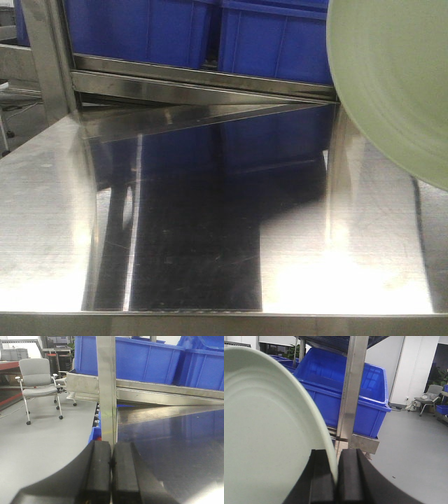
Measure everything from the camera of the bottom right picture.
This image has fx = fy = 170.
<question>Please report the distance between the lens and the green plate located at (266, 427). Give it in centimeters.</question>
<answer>About 14.7 centimeters.</answer>
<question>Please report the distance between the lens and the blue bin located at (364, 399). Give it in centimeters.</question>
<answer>About 71.4 centimeters.</answer>
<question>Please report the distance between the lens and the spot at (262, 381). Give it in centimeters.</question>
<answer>About 14.5 centimeters.</answer>
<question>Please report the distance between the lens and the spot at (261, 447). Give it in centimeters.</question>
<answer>About 15.0 centimeters.</answer>
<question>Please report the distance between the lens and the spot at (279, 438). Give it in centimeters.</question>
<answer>About 14.1 centimeters.</answer>
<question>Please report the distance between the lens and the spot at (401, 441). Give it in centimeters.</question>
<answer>About 287.2 centimeters.</answer>
